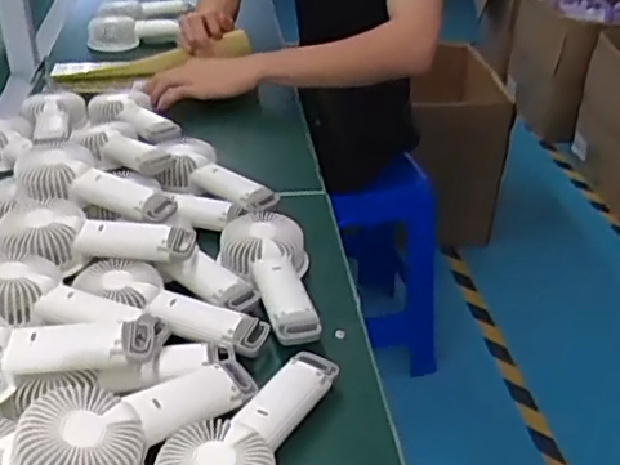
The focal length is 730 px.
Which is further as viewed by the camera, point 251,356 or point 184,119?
point 184,119

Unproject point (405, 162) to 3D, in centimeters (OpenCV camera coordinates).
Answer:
(19.7, -14.3, 153.1)

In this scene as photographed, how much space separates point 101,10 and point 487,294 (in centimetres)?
116.6

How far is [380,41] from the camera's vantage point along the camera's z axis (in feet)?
3.42

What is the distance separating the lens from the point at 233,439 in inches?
19.42

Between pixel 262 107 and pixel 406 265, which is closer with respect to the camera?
pixel 262 107

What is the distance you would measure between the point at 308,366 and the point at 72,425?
19.1cm

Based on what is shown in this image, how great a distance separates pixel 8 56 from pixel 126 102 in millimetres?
302

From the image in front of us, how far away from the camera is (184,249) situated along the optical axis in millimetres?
690

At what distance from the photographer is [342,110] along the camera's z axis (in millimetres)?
1219

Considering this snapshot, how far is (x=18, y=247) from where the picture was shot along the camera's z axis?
63.9cm

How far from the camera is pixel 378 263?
1.72 m

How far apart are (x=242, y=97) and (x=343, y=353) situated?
517mm

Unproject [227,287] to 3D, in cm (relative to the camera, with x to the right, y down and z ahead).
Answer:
(-7.5, 5.0, 65.7)

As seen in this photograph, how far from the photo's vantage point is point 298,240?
0.73 meters

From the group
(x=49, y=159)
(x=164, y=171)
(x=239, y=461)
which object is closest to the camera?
(x=239, y=461)

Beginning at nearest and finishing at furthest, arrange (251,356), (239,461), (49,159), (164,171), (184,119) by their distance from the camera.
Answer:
(239,461)
(251,356)
(49,159)
(164,171)
(184,119)

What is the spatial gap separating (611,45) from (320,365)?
6.707 ft

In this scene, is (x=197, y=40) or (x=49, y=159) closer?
(x=49, y=159)

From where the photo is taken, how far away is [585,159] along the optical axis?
235.4cm

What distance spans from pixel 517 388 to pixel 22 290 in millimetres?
1258

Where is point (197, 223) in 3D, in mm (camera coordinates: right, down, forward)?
(-116, -9, 753)

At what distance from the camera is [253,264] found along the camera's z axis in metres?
0.69
